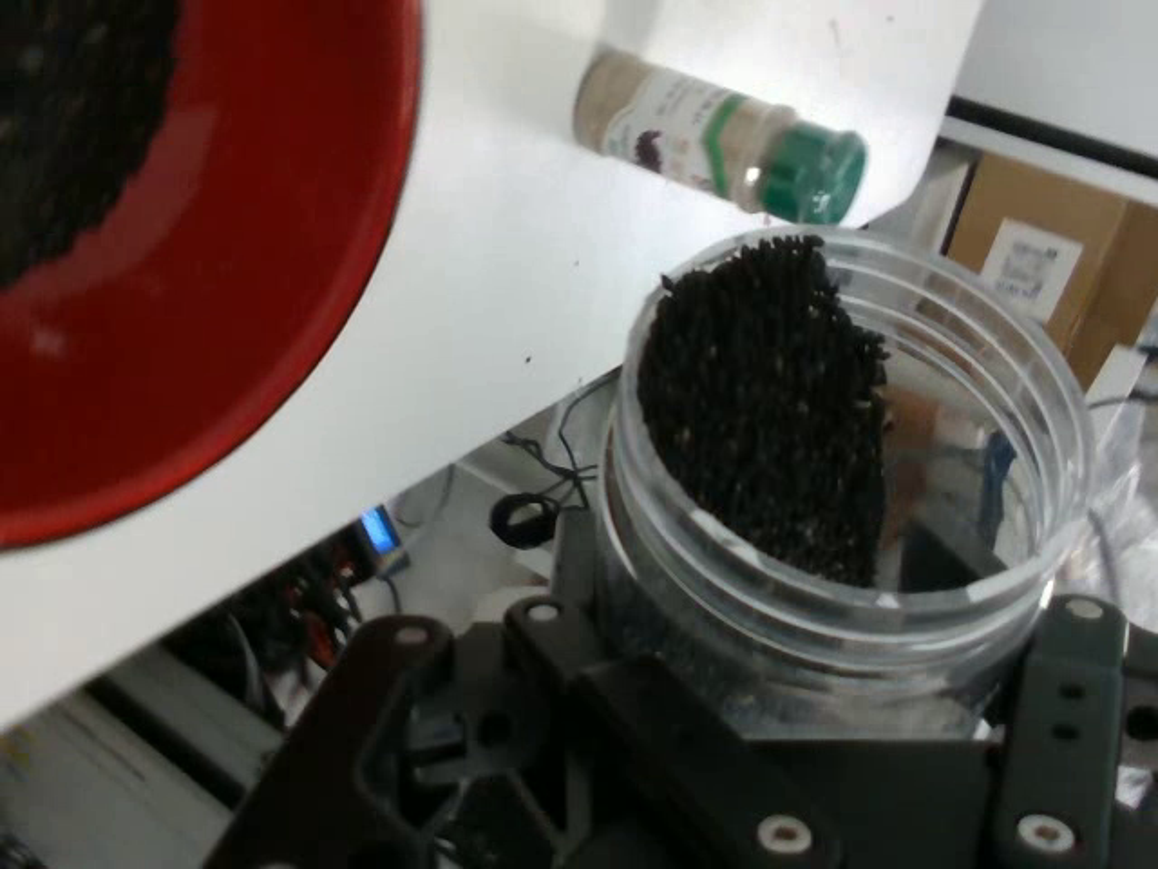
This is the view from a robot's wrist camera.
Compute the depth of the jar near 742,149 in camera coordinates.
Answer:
37.7 centimeters
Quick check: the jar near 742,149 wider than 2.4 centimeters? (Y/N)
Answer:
Y
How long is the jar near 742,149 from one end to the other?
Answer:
10.6 centimeters
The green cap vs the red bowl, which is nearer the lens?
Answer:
the red bowl
